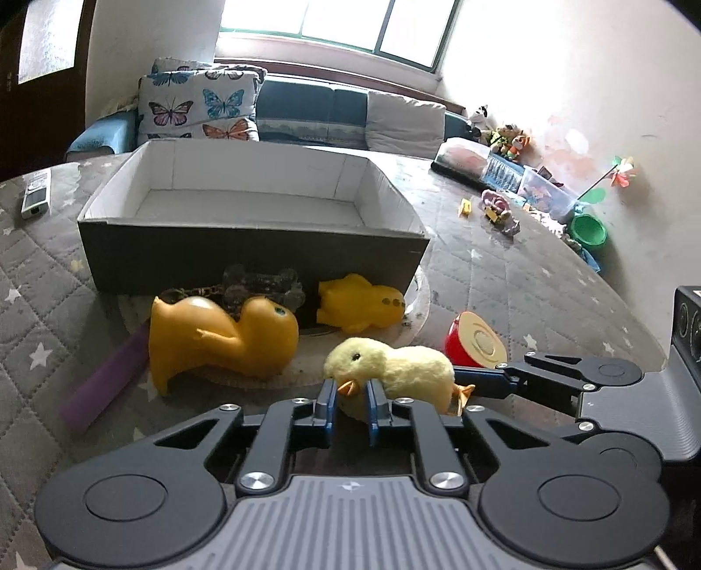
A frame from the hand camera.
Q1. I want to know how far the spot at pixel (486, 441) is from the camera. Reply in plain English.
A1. 7.3 cm, roughly.

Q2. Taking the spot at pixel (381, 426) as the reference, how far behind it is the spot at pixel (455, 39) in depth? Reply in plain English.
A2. Around 212.5 cm deeper.

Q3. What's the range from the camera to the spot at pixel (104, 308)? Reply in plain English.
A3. 20.6 cm, roughly.

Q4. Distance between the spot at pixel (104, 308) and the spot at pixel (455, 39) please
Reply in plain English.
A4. Roughly 350.7 cm in a straight line.

